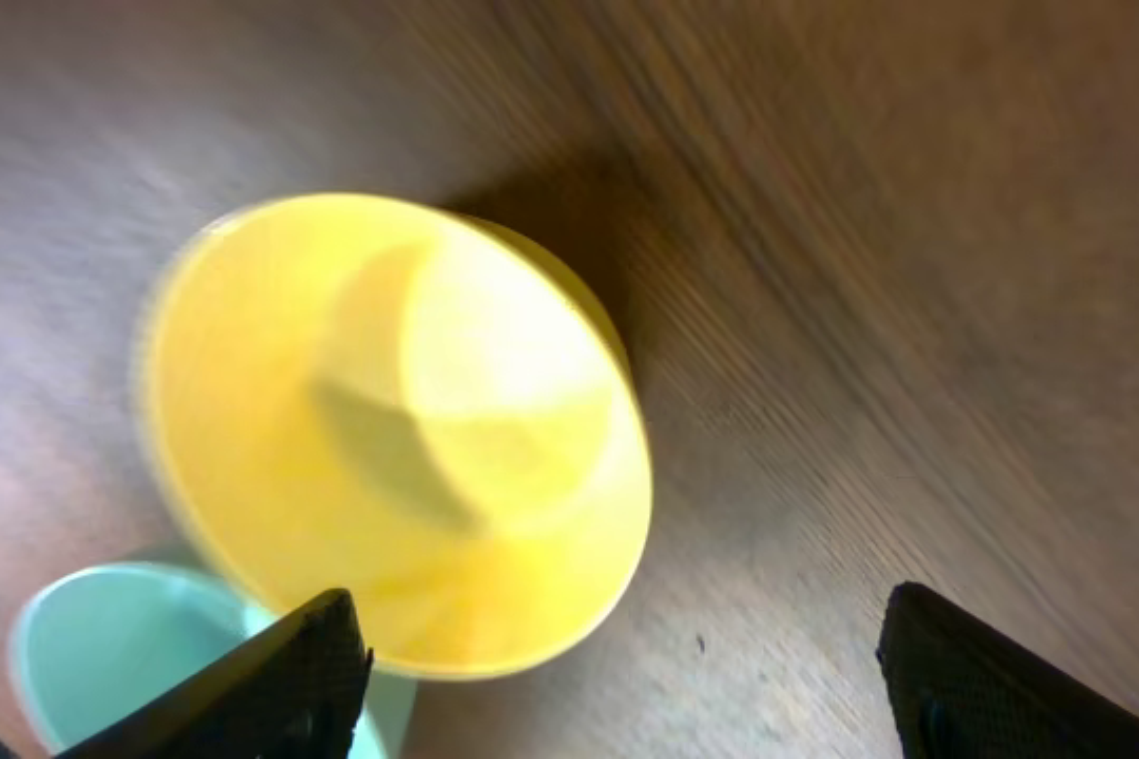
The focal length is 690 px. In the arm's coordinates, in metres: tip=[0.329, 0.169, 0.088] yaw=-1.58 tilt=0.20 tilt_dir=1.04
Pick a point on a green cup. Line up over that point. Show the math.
Green cup: pixel (119, 631)
Spot straight below the gripper: (690, 385)
Gap right in the image ≈ -0.187 m
Gap up in the image ≈ -0.097 m
Image right, in the arm's axes = (cos(yaw), sin(yaw)) = (cos(-1.58), sin(-1.58)) = (-0.009, -1.000)
Image up, in the arm's axes = (-sin(yaw), cos(yaw)) = (1.000, -0.009)
Move = gap right × image right + gap up × image up = -0.187 × (-0.009, -1.000) + (-0.097) × (1.000, -0.009) = (-0.095, 0.188) m
Goal = tip + move = (0.329, 0.169) + (-0.095, 0.188) = (0.234, 0.357) m
Distance to move = √((-0.095)² + 0.188²) = 0.211 m
Lined up to begin with (within 0.02 m)? 0.211 ≥ 0.02, so no
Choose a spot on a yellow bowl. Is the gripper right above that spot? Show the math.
Yellow bowl: pixel (397, 441)
Spot straight below the gripper: (690, 385)
Gap right in the image ≈ -0.088 m
Gap up in the image ≈ -0.025 m
Image right, in the arm's axes = (cos(yaw), sin(yaw)) = (cos(-1.58), sin(-1.58)) = (-0.009, -1.000)
Image up, in the arm's axes = (-sin(yaw), cos(yaw)) = (1.000, -0.009)
Move = gap right × image right + gap up × image up = -0.088 × (-0.009, -1.000) + (-0.025) × (1.000, -0.009) = (-0.024, 0.088) m
Goal = tip + move = (0.329, 0.169) + (-0.024, 0.088) = (0.305, 0.257) m
Distance to move = √((-0.024)² + 0.088²) = 0.091 m
Lined up (within 0.02 m)? 0.091 ≥ 0.02, so no
